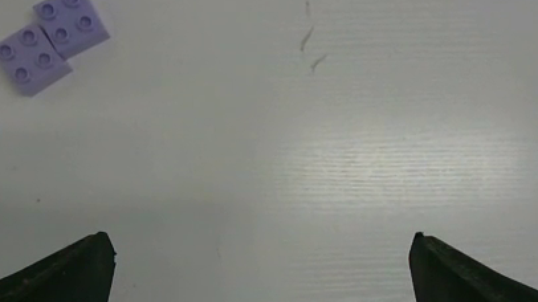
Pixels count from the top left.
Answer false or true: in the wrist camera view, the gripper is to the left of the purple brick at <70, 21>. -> false
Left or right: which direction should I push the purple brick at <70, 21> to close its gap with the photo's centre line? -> right
